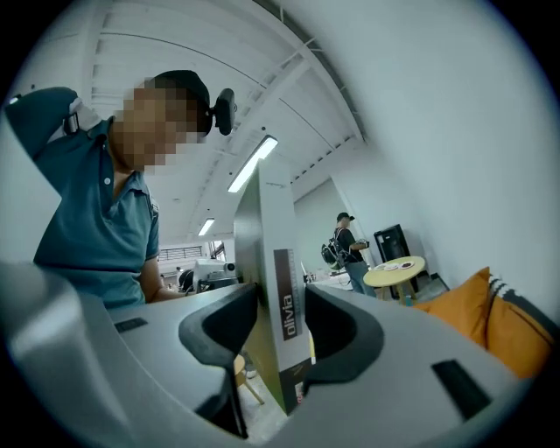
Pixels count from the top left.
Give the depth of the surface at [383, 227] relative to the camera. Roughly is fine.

7 ft

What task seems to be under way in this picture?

A gripper seems to be grasping or handling an upright box.

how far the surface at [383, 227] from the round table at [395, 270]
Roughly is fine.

5 ft

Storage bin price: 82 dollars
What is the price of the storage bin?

82 dollars

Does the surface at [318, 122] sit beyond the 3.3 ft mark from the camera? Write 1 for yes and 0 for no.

1

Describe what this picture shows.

A fisheye view shows a gripper's dark jaws around a tall slim box, with a person in a teal polo shirt and dark cap at the left and another person standing in the background of a white room.

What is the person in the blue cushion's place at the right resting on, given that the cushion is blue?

The cushion is orange, and no person is resting there.

